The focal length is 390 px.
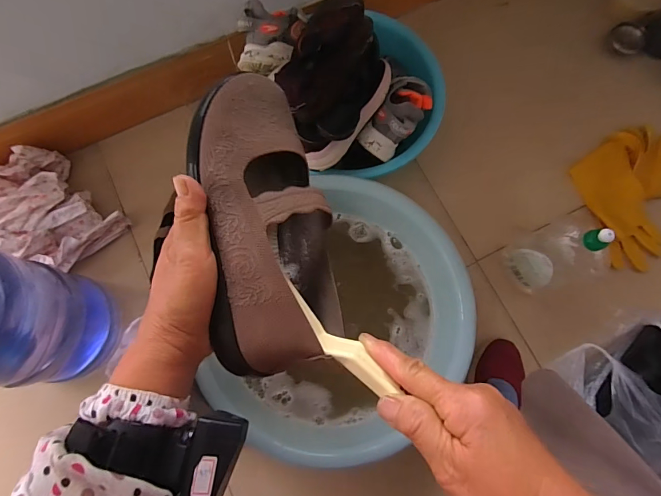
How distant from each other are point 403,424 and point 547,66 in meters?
1.135

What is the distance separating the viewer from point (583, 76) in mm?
1032

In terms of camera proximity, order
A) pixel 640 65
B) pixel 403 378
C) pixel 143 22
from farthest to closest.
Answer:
pixel 640 65, pixel 143 22, pixel 403 378

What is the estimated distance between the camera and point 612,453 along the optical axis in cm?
39.3

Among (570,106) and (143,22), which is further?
(570,106)

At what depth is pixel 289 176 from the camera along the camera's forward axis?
34.6 cm

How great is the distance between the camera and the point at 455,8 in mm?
977

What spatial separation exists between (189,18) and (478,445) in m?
0.853

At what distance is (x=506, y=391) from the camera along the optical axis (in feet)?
2.030

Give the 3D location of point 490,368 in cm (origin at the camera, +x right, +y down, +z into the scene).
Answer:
(29.5, 22.2, 70.9)

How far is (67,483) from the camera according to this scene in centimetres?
22.0

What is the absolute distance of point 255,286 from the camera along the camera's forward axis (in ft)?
0.872

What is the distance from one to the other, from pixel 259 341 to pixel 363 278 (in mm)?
436

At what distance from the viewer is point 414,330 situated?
0.679 m

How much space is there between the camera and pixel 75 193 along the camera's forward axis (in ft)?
2.436

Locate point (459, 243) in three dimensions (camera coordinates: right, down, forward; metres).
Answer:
(0.267, -0.009, 0.798)

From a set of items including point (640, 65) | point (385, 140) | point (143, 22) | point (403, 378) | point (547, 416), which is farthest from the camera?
point (640, 65)

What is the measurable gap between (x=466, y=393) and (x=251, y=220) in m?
0.179

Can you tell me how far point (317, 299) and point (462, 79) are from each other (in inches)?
38.72

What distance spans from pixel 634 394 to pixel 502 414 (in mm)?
544

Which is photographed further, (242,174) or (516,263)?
(516,263)

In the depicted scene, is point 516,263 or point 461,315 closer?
point 461,315

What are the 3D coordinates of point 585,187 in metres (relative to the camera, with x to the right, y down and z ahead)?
(0.567, -0.135, 0.856)
